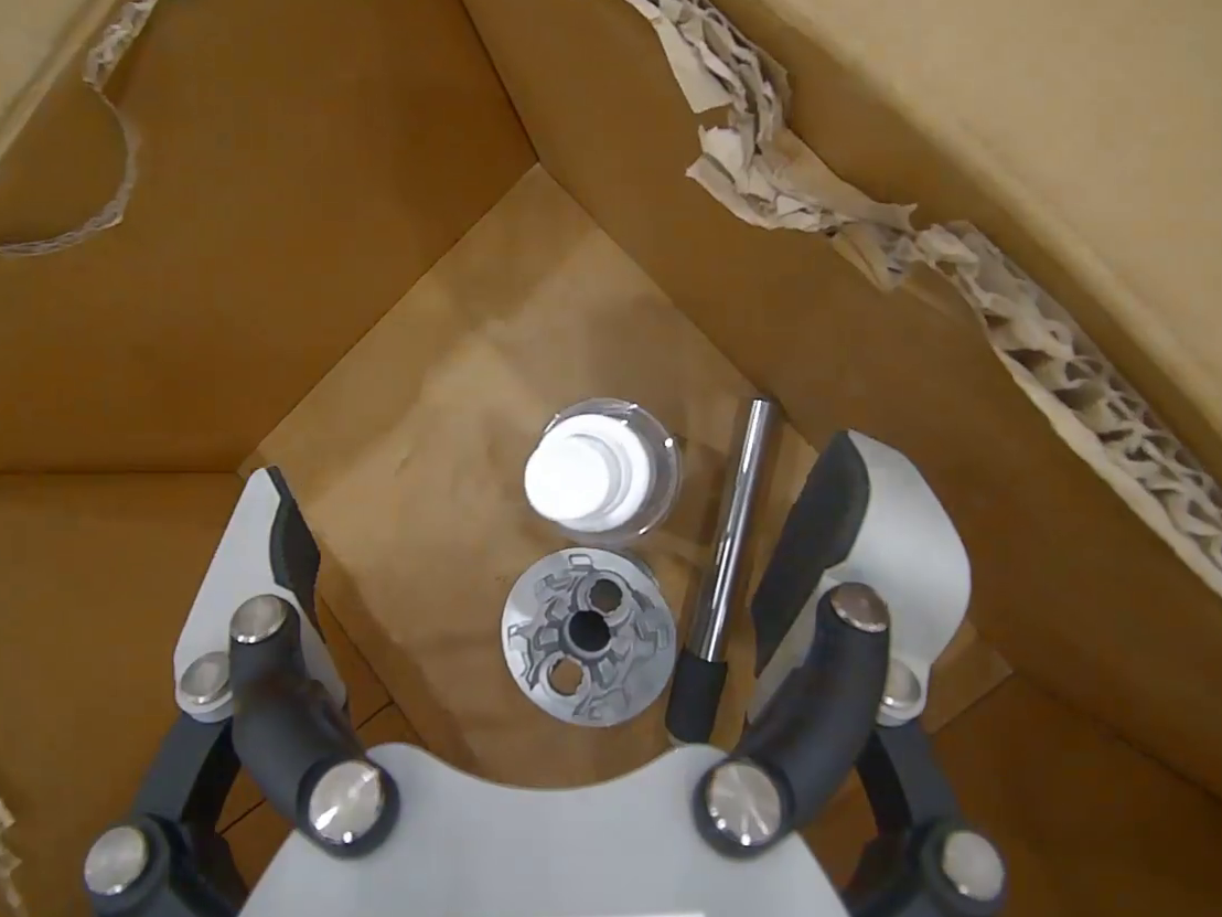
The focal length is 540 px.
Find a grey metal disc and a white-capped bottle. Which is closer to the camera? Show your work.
Grey metal disc: at (588, 607), depth ≈ 17.4 cm
White-capped bottle: at (602, 469), depth ≈ 11.3 cm
Depths: 11.3 < 17.4
Answer: white-capped bottle
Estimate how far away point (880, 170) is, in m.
0.080
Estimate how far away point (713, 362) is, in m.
0.220
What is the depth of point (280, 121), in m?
0.149
